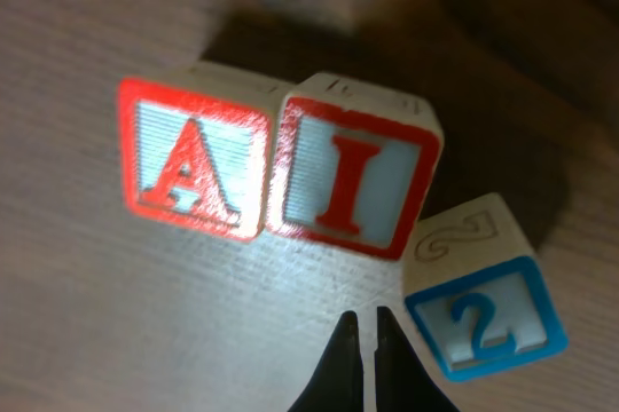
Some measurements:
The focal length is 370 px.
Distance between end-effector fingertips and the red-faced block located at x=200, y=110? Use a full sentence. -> Measured from the fingertips, the red-faced block located at x=200, y=110 is 6.5 centimeters away.
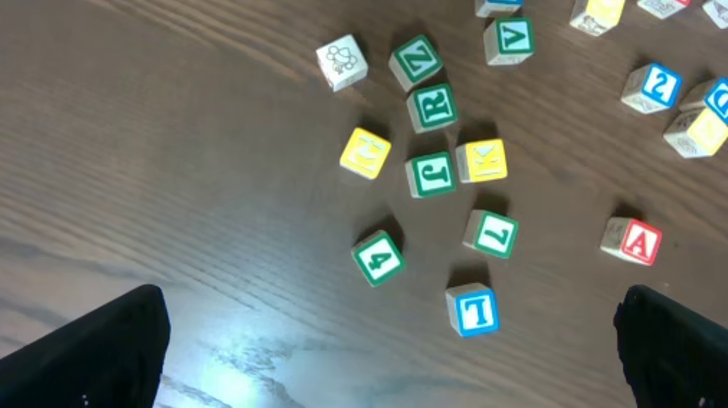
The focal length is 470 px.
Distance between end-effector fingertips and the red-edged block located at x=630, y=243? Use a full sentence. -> Measured from the fingertips, the red-edged block located at x=630, y=243 is 33.6 centimeters away.
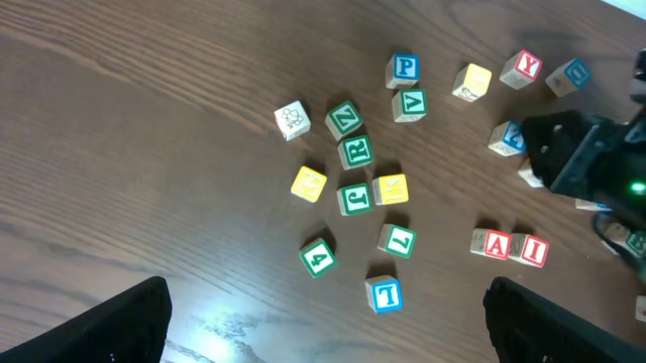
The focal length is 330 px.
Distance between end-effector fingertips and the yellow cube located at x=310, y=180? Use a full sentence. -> Measured from the fingertips, the yellow cube located at x=310, y=180 is 25.8 centimeters away.
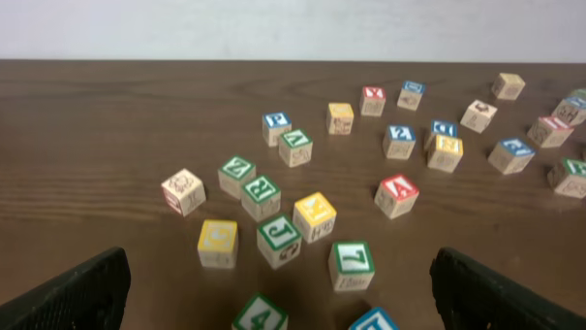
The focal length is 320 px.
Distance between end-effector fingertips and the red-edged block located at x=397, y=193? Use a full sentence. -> Measured from the fingertips, the red-edged block located at x=397, y=193 is 25.1 centimeters away.
